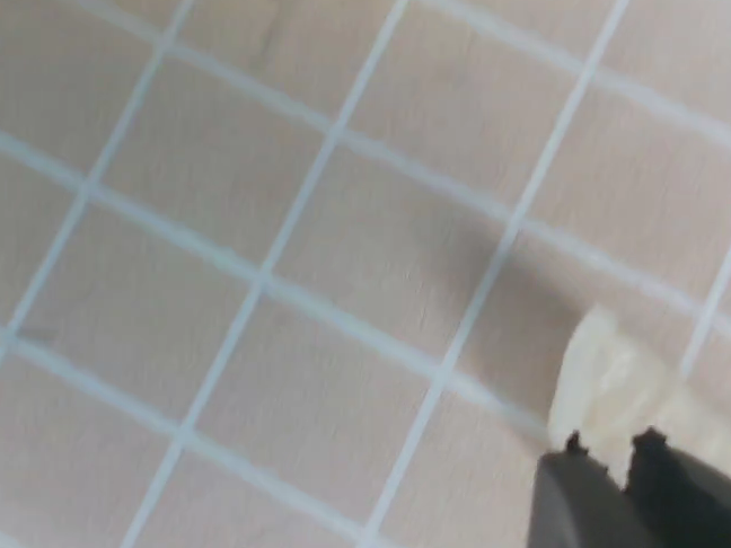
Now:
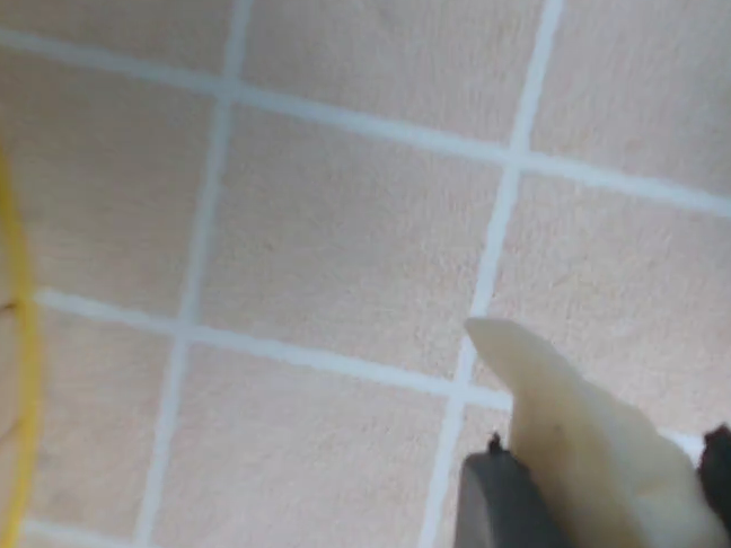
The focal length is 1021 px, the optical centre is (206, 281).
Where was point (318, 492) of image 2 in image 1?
out of view
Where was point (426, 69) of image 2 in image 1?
out of view
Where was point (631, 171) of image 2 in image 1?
out of view
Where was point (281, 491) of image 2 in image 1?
out of view
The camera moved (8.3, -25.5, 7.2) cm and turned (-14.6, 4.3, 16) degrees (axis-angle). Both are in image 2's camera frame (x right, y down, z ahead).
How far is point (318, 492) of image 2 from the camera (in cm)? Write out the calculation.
Same point in image 1: out of view, so can't triangulate
Depth by eye ≈ 17.1 cm
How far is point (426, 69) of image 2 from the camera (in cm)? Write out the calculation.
Same point in image 1: out of view, so can't triangulate
Depth by eye ≈ 16.1 cm
